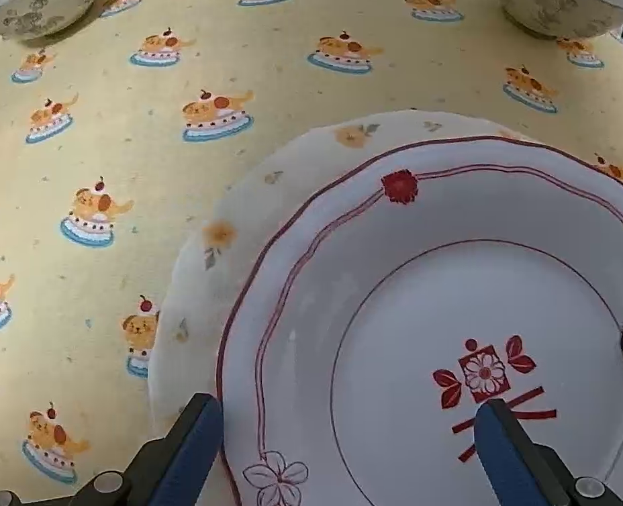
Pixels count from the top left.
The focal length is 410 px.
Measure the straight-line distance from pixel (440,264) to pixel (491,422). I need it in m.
Approximately 0.059 m.
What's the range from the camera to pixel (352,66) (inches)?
Around 8.6 in.
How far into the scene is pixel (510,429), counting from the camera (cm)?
It's 8.7 cm away.
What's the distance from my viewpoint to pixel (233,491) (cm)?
11.0 cm.
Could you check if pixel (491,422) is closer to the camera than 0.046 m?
No.
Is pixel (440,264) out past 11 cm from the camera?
Yes.
